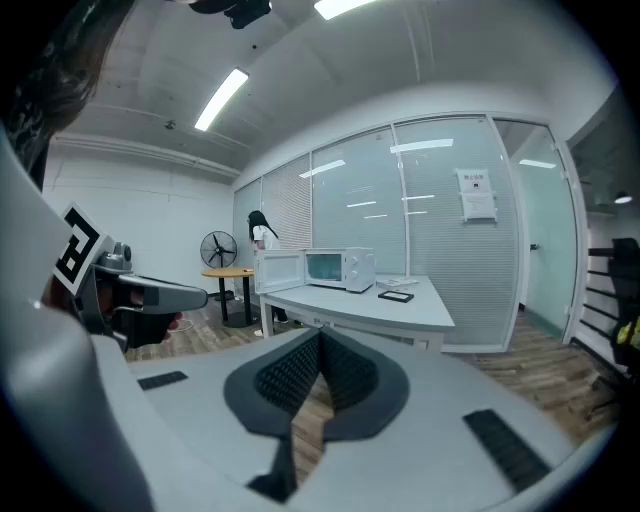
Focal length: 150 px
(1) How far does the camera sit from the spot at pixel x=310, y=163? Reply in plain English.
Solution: The camera is 1.84 metres from the spot at pixel x=310, y=163.
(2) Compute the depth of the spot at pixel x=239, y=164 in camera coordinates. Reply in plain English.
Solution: I'd estimate 2.88 metres.
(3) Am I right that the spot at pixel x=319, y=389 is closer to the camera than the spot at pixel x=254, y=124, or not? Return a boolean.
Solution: true
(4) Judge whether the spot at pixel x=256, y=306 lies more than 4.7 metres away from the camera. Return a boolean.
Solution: false
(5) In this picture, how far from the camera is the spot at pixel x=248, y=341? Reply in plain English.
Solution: Looks like 1.42 metres.
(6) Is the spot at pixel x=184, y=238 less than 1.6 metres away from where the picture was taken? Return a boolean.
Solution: false
